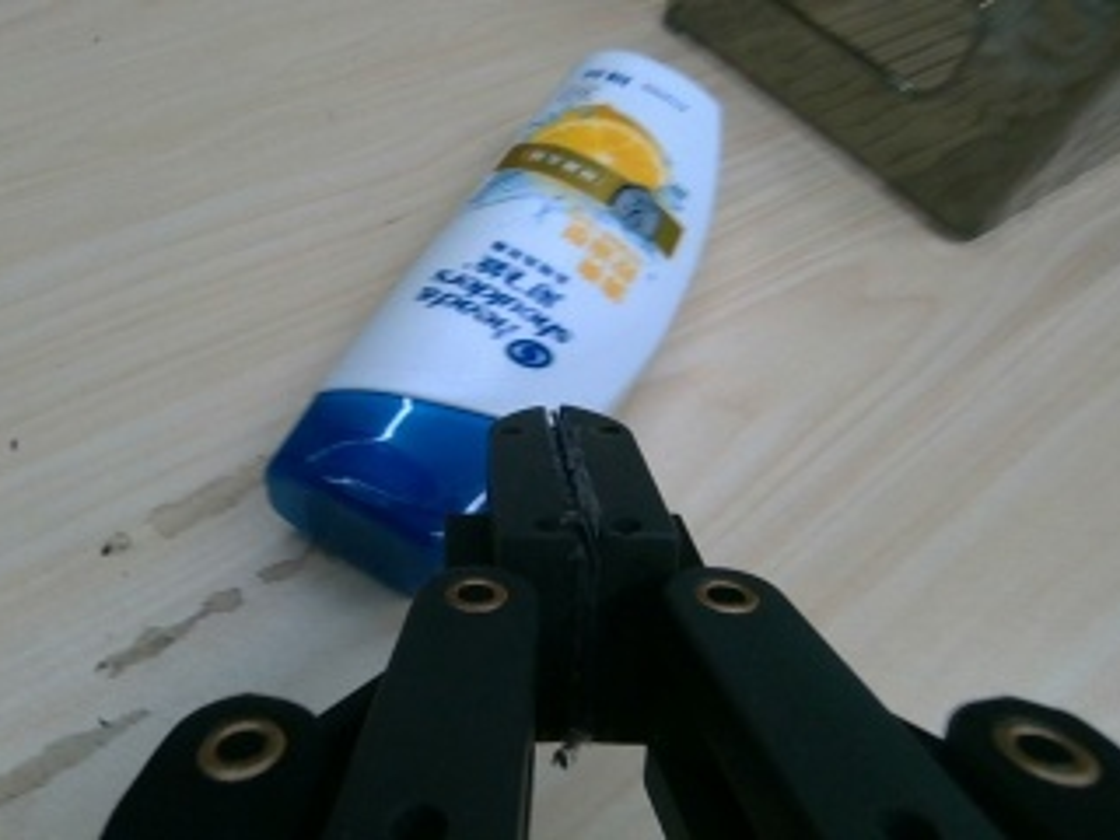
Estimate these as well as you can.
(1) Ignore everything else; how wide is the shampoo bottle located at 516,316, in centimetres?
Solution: 5.5
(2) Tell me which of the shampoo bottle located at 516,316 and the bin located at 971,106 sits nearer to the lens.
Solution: shampoo bottle
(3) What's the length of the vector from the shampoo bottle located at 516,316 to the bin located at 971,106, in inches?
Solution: 6.5
